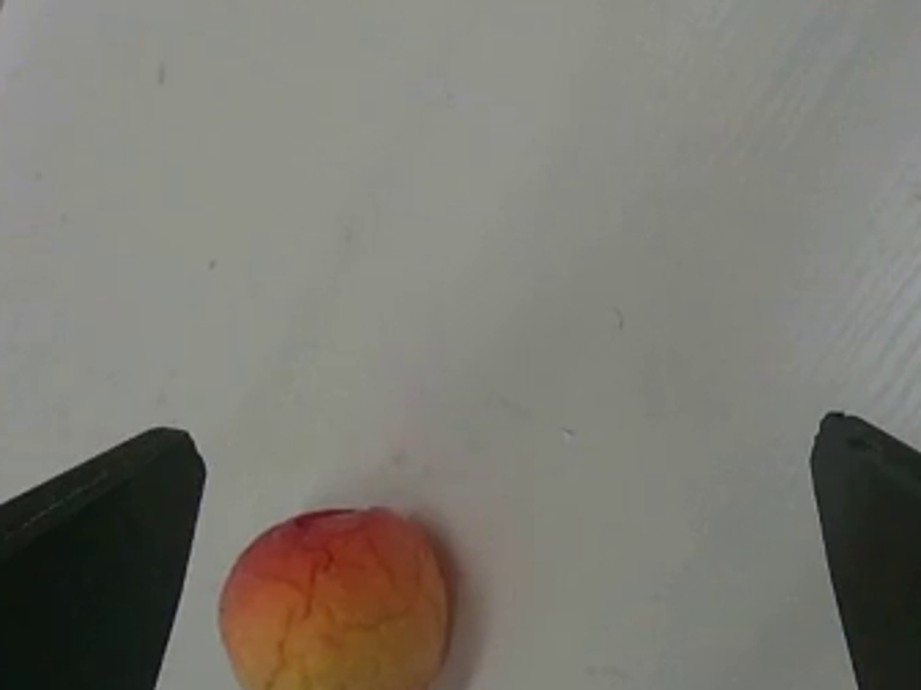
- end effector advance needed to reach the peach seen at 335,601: 4.9 centimeters
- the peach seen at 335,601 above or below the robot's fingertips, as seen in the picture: below
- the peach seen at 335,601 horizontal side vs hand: left
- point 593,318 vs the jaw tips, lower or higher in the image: higher
